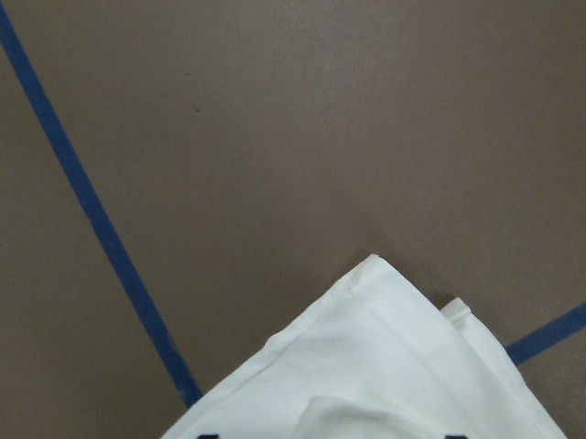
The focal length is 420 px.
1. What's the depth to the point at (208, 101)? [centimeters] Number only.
22.4
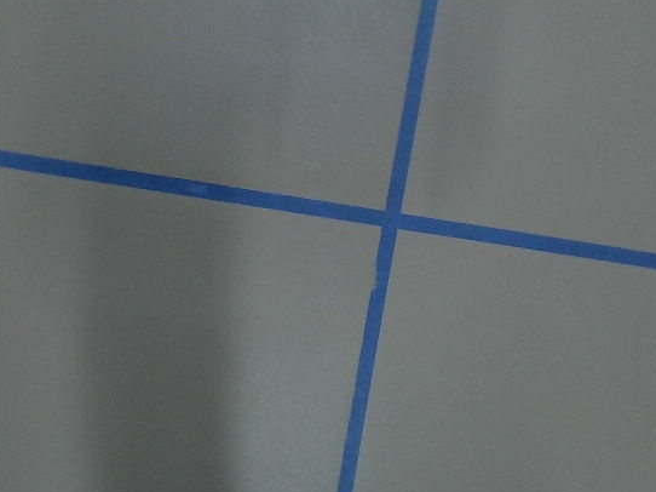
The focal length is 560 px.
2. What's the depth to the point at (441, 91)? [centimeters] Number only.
34.6
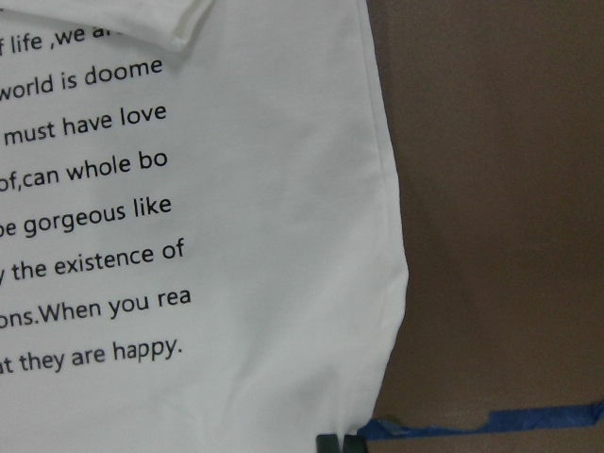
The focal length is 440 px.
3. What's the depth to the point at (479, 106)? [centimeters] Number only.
20.0
